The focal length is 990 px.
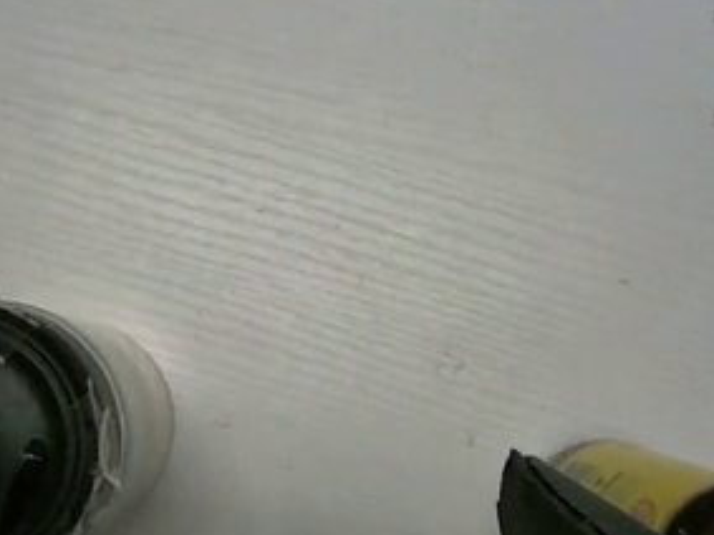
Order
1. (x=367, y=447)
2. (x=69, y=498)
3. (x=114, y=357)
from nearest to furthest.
(x=69, y=498), (x=114, y=357), (x=367, y=447)

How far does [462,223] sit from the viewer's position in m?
0.315

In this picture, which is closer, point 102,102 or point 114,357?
point 114,357

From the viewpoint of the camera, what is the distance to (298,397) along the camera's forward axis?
0.306 metres

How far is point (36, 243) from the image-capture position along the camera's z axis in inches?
12.06

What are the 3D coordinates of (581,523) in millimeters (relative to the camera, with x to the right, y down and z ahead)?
(25, 29, 112)

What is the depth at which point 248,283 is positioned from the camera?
0.309 metres

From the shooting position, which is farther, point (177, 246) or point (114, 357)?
point (177, 246)

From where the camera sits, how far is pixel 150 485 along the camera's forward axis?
0.286 m

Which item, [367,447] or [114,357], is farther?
[367,447]

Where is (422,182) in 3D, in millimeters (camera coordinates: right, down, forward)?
(20, -26, 316)

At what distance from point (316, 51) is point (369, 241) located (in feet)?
0.203

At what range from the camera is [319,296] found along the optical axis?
31.0 centimetres

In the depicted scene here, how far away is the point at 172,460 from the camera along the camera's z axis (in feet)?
0.988

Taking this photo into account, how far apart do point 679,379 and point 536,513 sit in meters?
0.199

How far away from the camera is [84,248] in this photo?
0.307m

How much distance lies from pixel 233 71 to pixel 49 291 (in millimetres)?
90

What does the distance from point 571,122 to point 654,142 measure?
0.027 metres

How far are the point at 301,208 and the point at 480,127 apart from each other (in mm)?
61

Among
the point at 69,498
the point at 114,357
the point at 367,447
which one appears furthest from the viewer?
the point at 367,447

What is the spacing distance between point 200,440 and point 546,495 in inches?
7.57

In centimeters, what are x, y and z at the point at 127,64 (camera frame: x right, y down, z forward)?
(-7.3, -6.4, 31.4)

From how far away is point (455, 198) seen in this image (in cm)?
31.6
